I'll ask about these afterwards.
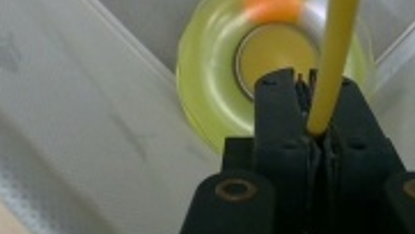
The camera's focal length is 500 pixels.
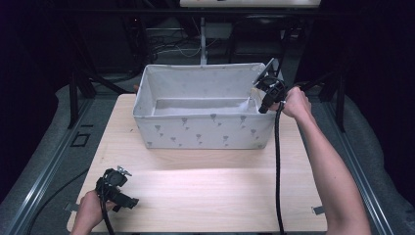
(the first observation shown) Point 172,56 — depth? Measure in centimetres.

The camera is 26.9 cm from point 172,56.

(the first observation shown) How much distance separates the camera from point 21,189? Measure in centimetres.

The camera is 8.5 cm from point 21,189.

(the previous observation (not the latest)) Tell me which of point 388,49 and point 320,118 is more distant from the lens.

That would be point 388,49.

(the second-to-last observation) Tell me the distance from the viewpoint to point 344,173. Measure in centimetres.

Roughly 7.9 cm from the viewpoint.

